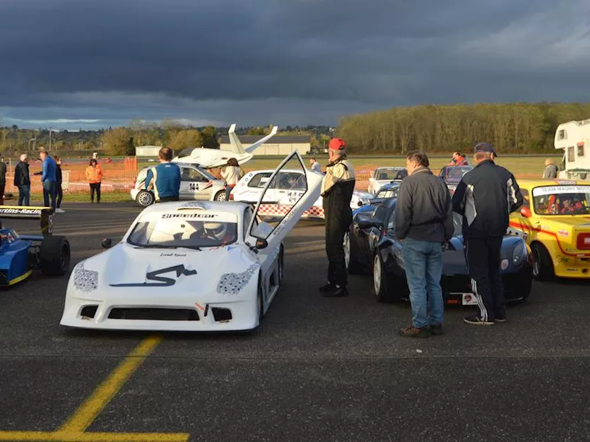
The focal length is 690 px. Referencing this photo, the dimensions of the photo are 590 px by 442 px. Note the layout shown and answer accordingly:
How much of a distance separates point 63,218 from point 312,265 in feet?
35.3

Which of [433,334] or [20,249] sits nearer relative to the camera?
[433,334]

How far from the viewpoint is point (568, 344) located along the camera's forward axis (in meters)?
6.24

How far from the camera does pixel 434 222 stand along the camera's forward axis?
643 centimetres

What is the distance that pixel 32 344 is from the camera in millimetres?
6204

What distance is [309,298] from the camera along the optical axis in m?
8.37

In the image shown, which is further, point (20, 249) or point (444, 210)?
point (20, 249)

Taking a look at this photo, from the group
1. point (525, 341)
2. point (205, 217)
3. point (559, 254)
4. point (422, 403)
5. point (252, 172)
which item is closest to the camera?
point (422, 403)

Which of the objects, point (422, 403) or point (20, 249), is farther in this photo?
point (20, 249)

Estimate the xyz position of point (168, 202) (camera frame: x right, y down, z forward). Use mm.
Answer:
(-1518, -216, 8259)

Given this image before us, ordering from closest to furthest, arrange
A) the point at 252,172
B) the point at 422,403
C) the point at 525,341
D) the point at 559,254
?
1. the point at 422,403
2. the point at 525,341
3. the point at 559,254
4. the point at 252,172

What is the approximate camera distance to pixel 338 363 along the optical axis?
562cm

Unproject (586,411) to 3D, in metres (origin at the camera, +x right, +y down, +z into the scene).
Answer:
(1.89, 1.24, 4.51)

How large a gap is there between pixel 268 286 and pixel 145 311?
169 cm

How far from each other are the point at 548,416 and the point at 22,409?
11.2ft

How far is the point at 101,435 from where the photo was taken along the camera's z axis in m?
4.11

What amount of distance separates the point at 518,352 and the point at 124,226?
12.8m

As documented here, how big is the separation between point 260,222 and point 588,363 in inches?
188

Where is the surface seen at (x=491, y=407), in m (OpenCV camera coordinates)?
(1.30, 1.24, 4.59)

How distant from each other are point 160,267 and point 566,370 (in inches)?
146

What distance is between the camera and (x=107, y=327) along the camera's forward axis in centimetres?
619

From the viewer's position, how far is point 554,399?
15.6 ft

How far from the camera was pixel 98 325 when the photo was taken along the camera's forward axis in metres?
6.21
